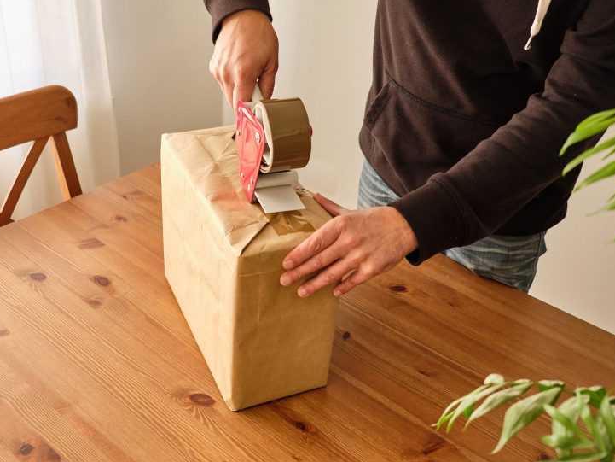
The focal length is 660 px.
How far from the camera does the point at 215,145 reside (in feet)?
3.22

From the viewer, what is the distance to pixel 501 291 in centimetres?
112

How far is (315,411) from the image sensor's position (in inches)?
34.9

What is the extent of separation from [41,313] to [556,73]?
0.84 m

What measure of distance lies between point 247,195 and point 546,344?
1.71 ft

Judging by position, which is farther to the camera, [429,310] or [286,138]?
[429,310]

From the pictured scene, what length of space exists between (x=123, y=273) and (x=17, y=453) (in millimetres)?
365

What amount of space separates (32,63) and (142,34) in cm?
46

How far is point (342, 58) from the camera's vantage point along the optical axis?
2.20 metres

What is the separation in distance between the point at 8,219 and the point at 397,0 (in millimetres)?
848

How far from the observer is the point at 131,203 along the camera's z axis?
1263mm

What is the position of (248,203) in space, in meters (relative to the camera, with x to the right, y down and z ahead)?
(-0.08, -0.04, 0.86)

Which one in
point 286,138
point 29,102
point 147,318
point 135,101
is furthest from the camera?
point 135,101

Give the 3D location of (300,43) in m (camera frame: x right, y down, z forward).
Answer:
(-0.02, -0.65, 2.29)

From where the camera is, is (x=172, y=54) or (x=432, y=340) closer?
(x=432, y=340)

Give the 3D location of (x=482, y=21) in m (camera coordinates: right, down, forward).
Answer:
(0.28, -0.34, 1.06)

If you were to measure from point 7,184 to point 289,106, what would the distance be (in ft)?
4.23

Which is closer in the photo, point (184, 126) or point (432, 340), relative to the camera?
point (432, 340)

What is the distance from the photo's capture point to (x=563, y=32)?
101 centimetres

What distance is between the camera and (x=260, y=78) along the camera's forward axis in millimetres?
1085

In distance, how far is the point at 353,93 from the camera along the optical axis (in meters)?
2.22

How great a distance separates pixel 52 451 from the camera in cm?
79

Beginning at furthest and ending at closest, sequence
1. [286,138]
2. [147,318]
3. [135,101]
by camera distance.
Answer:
[135,101] → [147,318] → [286,138]
